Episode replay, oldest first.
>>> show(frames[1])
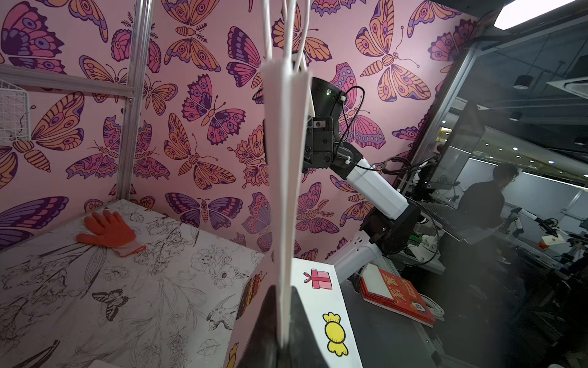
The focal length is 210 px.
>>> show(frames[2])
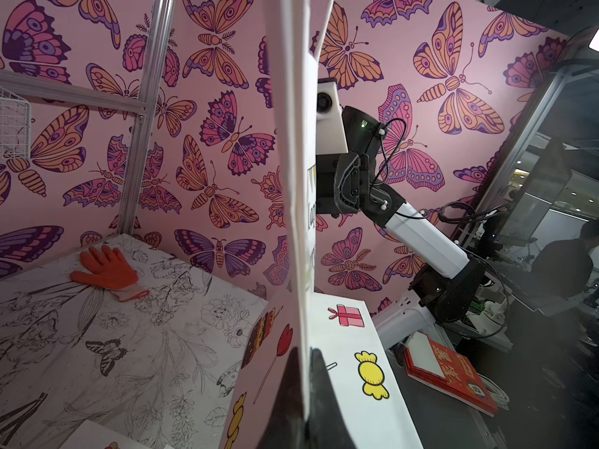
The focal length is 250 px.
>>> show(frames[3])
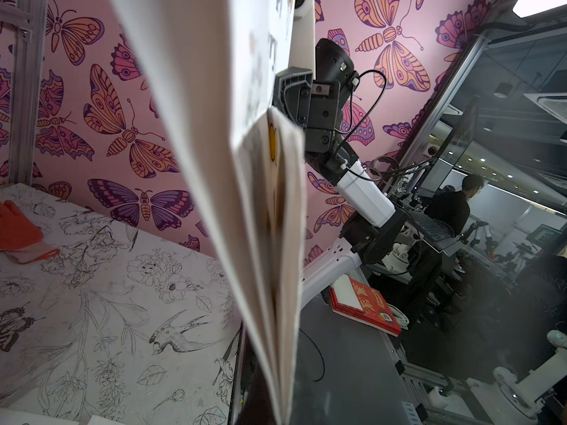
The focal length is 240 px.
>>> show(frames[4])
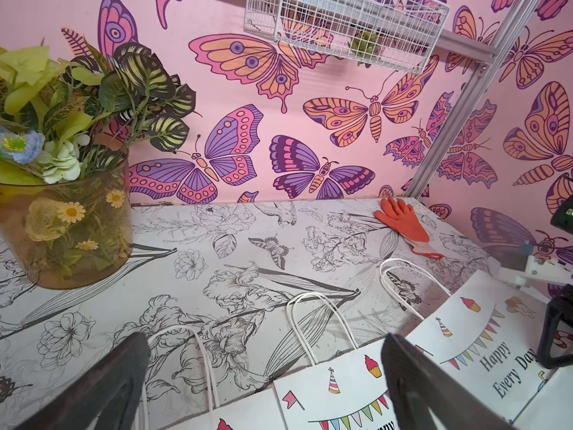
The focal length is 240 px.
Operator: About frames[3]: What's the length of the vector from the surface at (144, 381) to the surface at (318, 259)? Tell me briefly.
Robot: It's about 392 millimetres.
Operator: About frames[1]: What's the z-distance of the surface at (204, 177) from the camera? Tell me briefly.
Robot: 800 millimetres or so.
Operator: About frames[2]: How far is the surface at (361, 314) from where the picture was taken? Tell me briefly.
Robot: Approximately 192 millimetres.
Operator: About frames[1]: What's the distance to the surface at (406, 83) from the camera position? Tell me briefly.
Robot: Close to 651 millimetres.
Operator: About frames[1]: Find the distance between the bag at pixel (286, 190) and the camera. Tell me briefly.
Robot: The depth is 56 millimetres.
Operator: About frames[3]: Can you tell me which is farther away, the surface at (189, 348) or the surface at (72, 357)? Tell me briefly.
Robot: Looks like the surface at (189, 348).
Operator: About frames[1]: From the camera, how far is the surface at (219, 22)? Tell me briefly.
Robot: It's roughly 659 millimetres from the lens.
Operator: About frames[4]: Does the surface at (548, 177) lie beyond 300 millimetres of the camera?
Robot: Yes
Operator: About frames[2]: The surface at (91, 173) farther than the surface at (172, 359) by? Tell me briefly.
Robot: That's about 153 millimetres.
